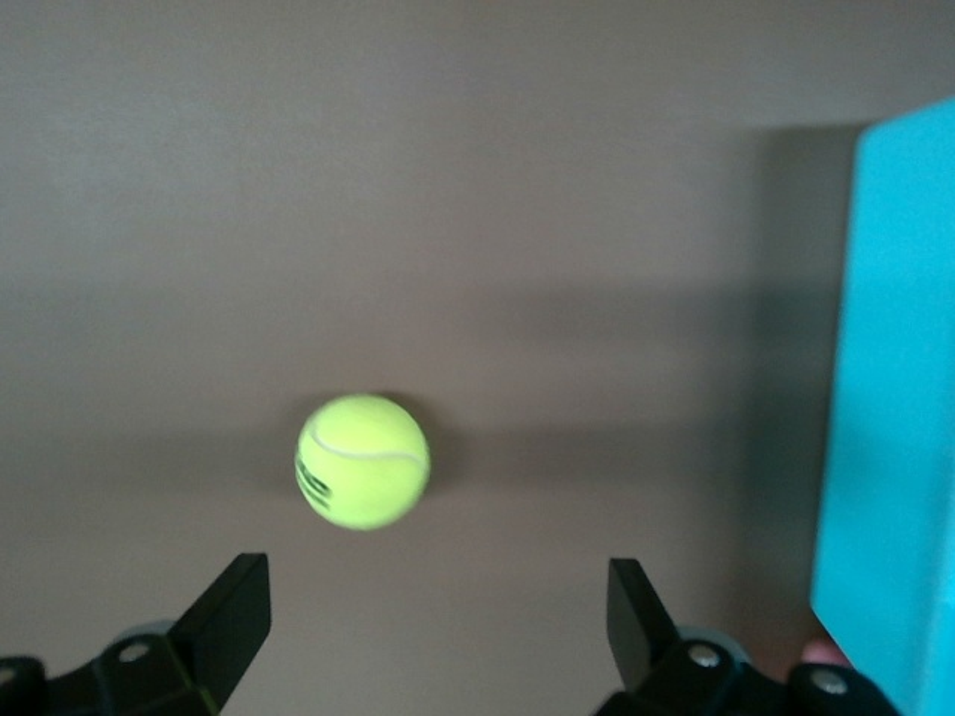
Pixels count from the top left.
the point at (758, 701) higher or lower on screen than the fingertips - lower
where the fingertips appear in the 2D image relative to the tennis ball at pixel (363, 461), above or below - below
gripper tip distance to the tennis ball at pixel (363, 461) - 5.2 in
